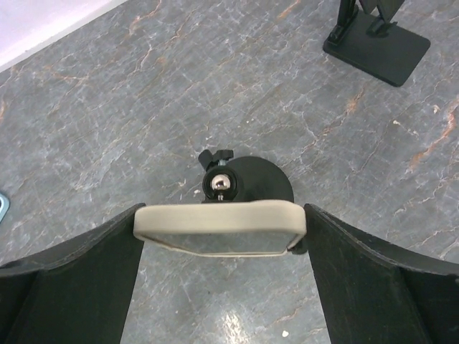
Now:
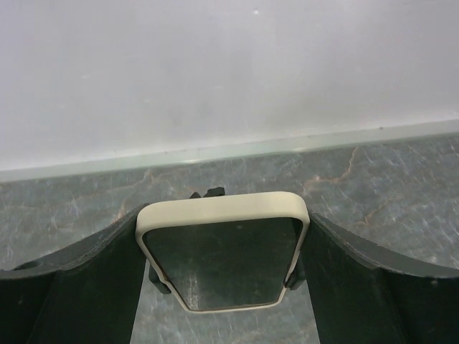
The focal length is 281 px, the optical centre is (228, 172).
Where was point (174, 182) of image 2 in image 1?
[34, 67]
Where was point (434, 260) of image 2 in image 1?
[227, 41]
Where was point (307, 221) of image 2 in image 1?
on the gripper
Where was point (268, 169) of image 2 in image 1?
[101, 27]
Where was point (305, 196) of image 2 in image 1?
[131, 35]
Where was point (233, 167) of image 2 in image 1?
[74, 37]
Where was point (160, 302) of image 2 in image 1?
[49, 151]
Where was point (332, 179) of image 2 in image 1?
[149, 14]
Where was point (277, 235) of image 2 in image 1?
moved
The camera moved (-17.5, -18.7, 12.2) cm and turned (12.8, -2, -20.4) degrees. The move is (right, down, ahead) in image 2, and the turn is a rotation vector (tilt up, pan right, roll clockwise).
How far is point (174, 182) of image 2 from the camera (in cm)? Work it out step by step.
Match in image 1: (34, 67)
Lens distortion: small
Corrected for the turn = (34, 67) rotated by (-12.8, 2, 20.4) degrees = (95, 82)
Disparity in y = 82 - 182 = -100 px
Pixels from centre = 82 - 172 = -90 px
Depth = (focal length × move down - pixels from centre × move ahead) / disparity = (281 × (-18.7) - (-90) × 12.2) / (-100) = (-5254.7 - (-1098)) / (-100) = -4156.7 / (-100) = 41.6 cm
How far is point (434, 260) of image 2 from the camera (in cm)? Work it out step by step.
Match in image 1: (227, 41)
Lens distortion: small
Corrected for the turn = (227, 41) rotated by (-12.8, 2, 20.4) degrees = (268, 119)
Disparity in x = 268 - 434 = -166 px
Pixels from centre = 268 - 228 = 40 px
Depth = (focal length × move right - pixels from centre × move ahead) / disparity = (281 × (-17.5) - 40 × 12.2) / (-166) = (-4917.5 - 488) / (-166) = -5405.5 / (-166) = 32.6 cm
